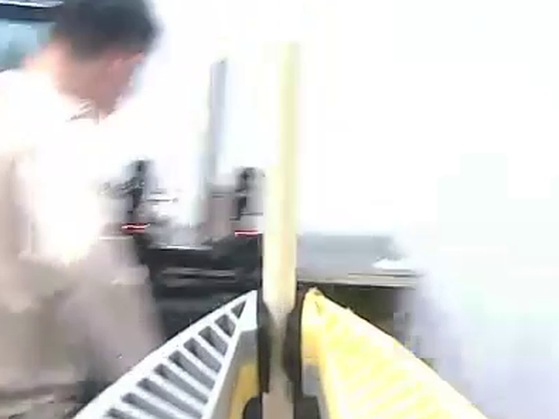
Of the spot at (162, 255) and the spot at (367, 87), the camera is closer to the spot at (162, 255).
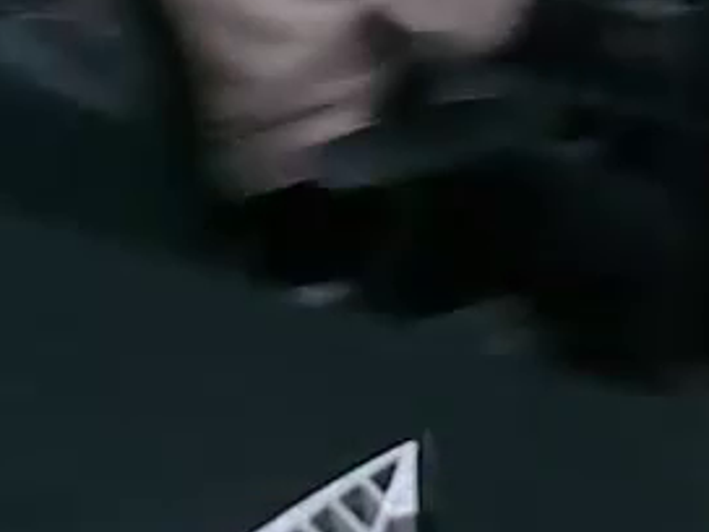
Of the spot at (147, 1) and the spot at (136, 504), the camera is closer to the spot at (136, 504).
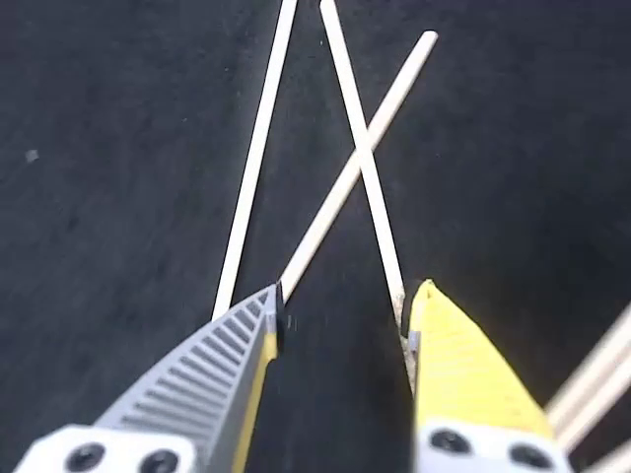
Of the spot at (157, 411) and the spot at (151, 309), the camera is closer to the spot at (157, 411).
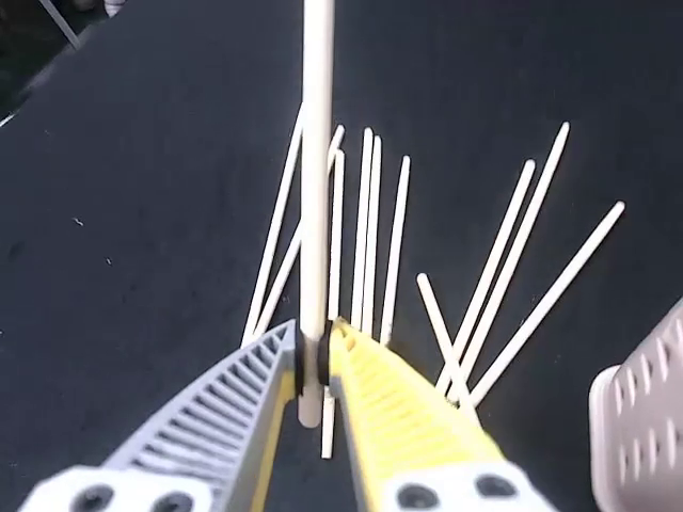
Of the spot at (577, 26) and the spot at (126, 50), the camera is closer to the spot at (577, 26).
